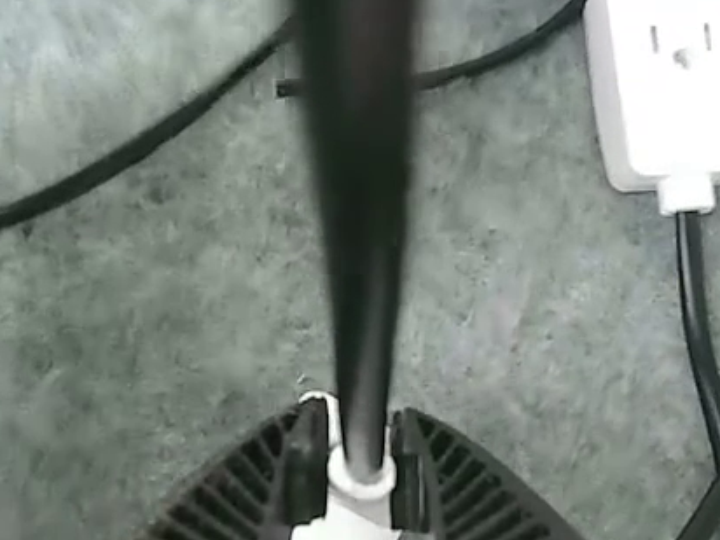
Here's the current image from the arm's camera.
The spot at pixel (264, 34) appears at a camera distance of 8.5 in.
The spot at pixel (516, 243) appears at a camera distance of 7.9 in.
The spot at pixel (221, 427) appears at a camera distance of 7.2 in.
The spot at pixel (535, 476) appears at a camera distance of 7.2 in.
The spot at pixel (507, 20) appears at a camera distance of 8.4 in.
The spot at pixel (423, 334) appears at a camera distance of 7.6 in.
